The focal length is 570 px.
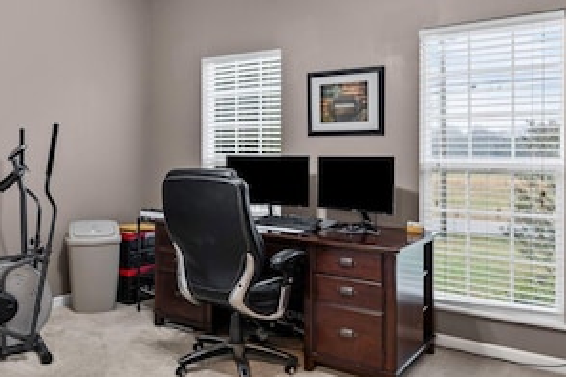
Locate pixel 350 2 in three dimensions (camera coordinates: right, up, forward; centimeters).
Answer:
(45, 129, 396)

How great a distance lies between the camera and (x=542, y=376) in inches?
132

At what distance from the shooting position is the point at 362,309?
3102mm

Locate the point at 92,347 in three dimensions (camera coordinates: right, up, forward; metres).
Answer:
(-1.20, -0.99, 3.43)

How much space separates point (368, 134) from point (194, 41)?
1.78m

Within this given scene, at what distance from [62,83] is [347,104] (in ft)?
7.10

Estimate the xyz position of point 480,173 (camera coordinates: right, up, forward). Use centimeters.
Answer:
(116, 10, 362)

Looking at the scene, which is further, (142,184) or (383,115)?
(142,184)

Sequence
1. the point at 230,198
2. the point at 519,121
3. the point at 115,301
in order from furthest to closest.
the point at 115,301, the point at 519,121, the point at 230,198

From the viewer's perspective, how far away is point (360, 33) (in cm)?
394

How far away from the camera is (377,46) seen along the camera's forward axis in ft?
12.7

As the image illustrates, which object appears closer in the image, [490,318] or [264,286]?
[264,286]

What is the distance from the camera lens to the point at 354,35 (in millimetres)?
3962

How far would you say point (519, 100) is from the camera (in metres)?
3.48

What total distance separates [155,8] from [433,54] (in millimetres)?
2541

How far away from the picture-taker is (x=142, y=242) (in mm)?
4404

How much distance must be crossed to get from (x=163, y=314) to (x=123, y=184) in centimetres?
135

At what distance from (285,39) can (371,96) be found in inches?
32.7

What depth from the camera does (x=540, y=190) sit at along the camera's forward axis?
3458 mm

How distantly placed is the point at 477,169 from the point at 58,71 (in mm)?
3032

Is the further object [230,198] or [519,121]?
[519,121]

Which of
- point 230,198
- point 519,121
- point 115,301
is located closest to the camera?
point 230,198

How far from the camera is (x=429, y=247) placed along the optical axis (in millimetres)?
3607
